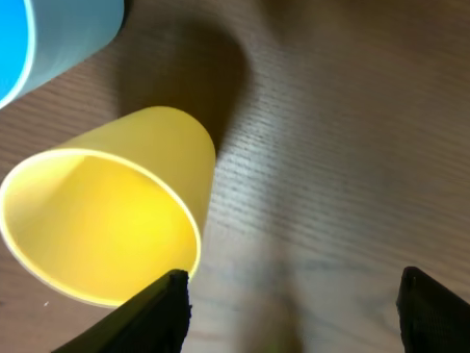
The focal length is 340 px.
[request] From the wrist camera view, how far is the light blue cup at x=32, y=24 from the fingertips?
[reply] About 10.3 cm straight-line.
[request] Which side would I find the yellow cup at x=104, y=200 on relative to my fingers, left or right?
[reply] From what I can see, left.
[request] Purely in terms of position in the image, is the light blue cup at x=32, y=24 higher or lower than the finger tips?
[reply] In the image, the light blue cup at x=32, y=24 appears higher than the finger tips.
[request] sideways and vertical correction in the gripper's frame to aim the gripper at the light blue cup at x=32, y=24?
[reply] It's 7.2 cm left and 6.7 cm up in the gripper's frame.
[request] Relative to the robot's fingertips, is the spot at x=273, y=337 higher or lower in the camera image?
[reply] In the camera image, the spot at x=273, y=337 appears lower than the robot's fingertips.
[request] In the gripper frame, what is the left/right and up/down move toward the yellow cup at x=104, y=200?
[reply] Aligning the claw with the yellow cup at x=104, y=200 in the gripper's frame takes 9.4 cm left and 2.1 cm down.
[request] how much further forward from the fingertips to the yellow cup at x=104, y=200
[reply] About 7.8 cm along the axis.
